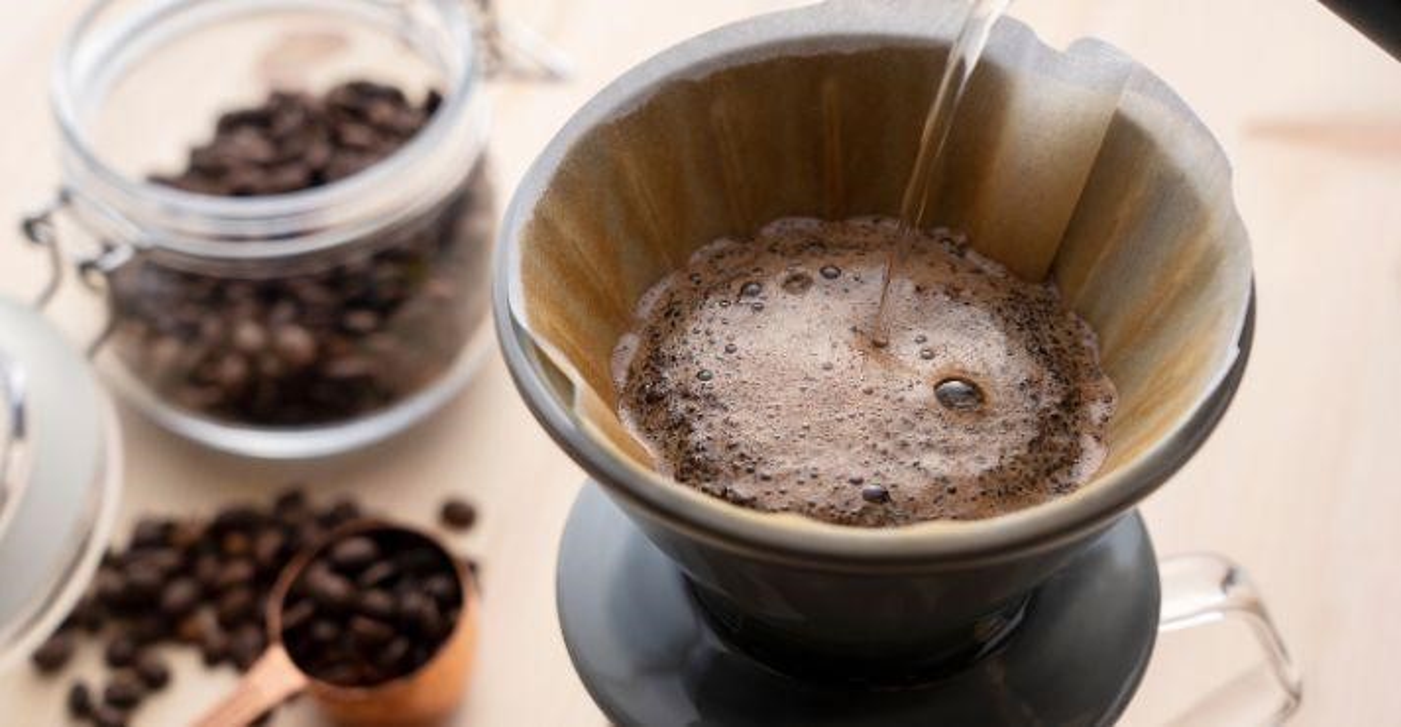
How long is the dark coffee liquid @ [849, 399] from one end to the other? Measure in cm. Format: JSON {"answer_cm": 7.8}
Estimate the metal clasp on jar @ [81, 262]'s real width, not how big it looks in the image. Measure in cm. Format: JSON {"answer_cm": 3.0}
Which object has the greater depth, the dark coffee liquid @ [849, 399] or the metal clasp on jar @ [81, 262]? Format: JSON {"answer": "metal clasp on jar"}
